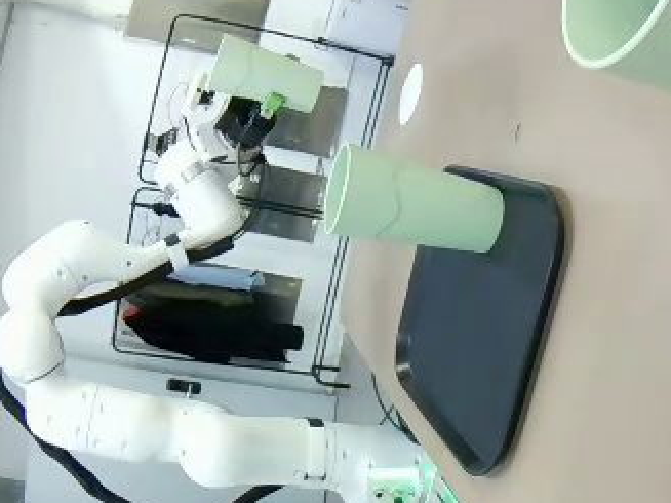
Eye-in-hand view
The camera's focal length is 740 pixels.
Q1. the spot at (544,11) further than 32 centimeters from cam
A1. Yep

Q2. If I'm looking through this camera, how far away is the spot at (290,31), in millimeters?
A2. Looks like 4412 millimeters.

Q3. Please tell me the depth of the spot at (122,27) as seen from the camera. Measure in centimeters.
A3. Maybe 427.1 centimeters.

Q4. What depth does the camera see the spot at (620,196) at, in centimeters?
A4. I'd say 50.7 centimeters.

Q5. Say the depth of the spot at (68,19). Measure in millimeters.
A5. It's about 4220 millimeters away.

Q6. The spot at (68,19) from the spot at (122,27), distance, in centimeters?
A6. Somewhere around 34.6 centimeters.

